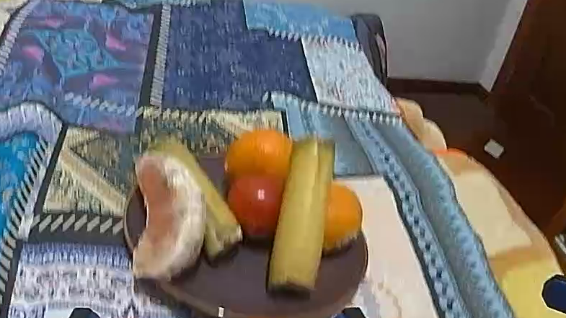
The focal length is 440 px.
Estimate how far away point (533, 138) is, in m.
1.71
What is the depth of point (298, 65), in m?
0.57
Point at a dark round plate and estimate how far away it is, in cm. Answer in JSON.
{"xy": [228, 289], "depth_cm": 30.4}
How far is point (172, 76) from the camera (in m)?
0.53
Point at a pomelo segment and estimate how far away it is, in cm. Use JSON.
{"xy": [168, 246], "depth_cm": 28.1}
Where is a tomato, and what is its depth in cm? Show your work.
Location: (256, 195)
Edge pixels: (247, 237), (258, 175)
Apparent size = √((258 - 247)² + (237 - 175)²) = 63 px
Real size ≈ 4.6 cm
Distance from the camera = focal length × real size / apparent size = 440 × 4.6 / 63 = 32.1 cm
